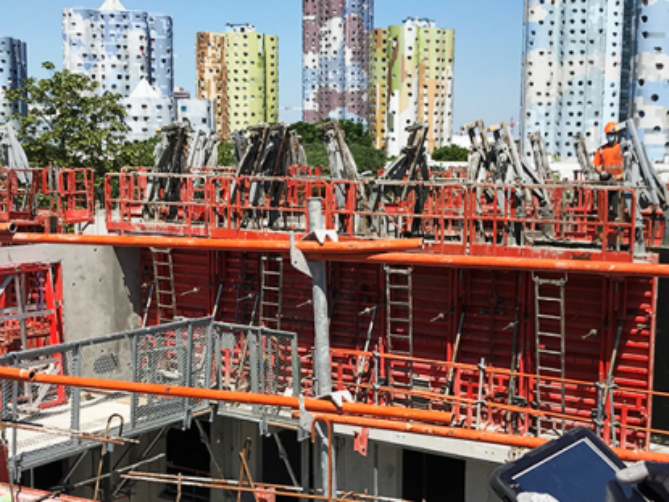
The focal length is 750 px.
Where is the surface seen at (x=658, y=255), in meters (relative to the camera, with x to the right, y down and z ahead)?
(5.07, 0.07, 11.51)

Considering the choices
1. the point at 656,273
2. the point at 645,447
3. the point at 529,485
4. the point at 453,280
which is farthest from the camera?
the point at 453,280

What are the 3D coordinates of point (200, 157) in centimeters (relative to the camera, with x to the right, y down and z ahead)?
(-355, -252, 2037)

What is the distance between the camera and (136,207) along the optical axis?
66.8 feet

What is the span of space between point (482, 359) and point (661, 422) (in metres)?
3.00

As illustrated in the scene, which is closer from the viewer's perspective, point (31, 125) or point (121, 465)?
point (121, 465)

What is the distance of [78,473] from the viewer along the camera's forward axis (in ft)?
46.7

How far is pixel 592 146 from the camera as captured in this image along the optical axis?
75035 millimetres

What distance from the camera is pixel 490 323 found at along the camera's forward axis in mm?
12782

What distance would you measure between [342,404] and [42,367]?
880 centimetres

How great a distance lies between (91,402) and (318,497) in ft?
29.8

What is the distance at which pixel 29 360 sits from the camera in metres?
11.4

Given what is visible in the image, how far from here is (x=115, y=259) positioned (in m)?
16.3

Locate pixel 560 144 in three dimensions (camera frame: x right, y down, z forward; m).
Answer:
(22.95, -10.82, 74.82)

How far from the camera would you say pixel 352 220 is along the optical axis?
1325 cm

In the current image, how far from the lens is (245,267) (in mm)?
15294

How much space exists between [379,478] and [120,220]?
8252 millimetres

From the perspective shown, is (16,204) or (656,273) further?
(16,204)

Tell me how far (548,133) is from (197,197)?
189 ft

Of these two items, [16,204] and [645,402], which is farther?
[16,204]

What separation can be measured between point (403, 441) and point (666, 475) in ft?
33.2

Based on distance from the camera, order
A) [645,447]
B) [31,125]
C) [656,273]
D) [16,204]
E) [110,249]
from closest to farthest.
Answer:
[656,273] → [645,447] → [110,249] → [16,204] → [31,125]

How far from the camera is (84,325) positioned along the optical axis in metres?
15.8
